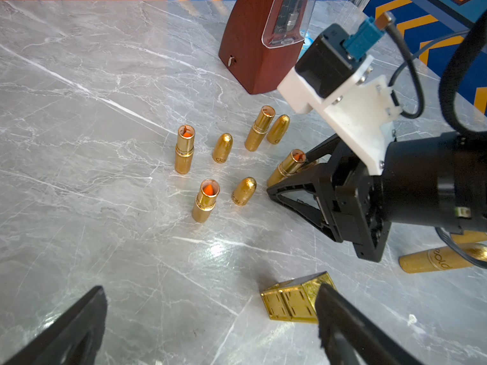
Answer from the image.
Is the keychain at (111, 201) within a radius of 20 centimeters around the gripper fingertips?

I don't see the keychain anywhere in the frame.

